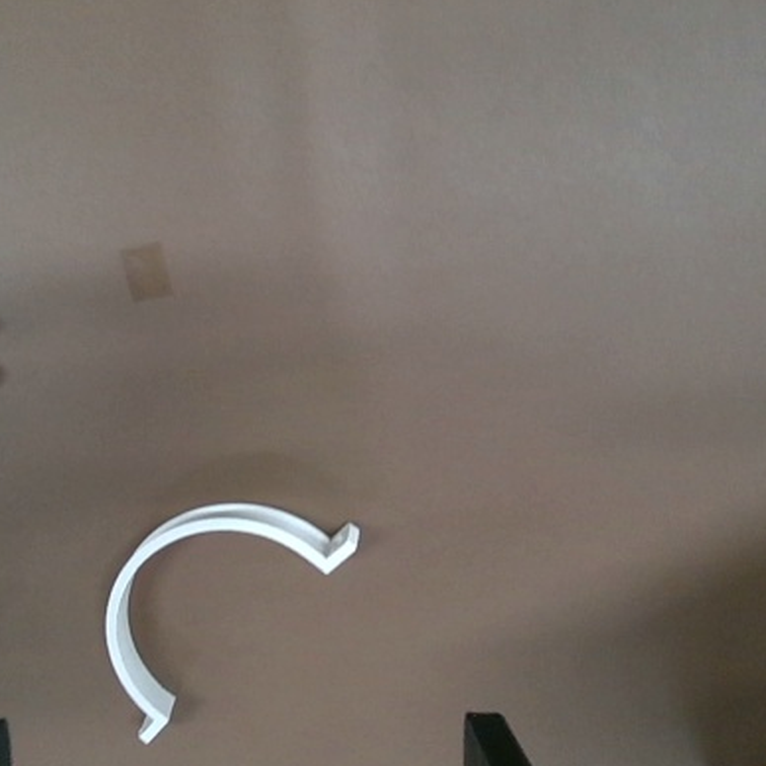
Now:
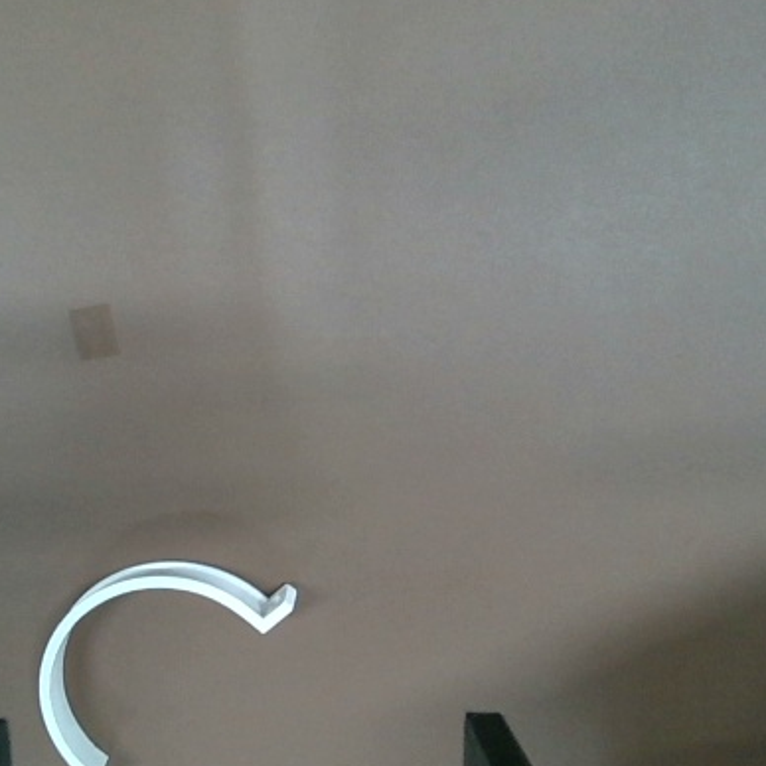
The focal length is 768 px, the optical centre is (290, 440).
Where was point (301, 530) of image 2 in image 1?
[362, 468]
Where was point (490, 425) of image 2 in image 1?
[558, 354]
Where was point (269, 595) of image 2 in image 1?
[331, 535]
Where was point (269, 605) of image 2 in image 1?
[332, 545]
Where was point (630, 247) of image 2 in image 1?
[709, 158]
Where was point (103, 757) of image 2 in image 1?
[170, 697]
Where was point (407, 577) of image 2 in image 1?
[472, 514]
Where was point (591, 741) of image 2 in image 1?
[663, 677]
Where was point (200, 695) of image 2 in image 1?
[264, 636]
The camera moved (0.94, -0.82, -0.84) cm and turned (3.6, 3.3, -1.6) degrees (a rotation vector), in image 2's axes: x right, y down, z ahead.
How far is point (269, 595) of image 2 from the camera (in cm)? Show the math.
Same point in image 1: (331, 535)
Lens distortion: small
Corrected for the turn = (331, 535) rotated by (-3.6, -3.3, 1.6) degrees = (284, 585)
Disparity in x = 284 - 269 = 15 px
Pixels from centre = 284 - 290 = -6 px
Depth = (focal length * move right - pixels from centre * move ahead) / disparity = (768 * 0.94 - (-6) * (-0.84)) / 15 = (721.92 - 5.04) / 15 = 716.88 / 15 = 47.8 cm
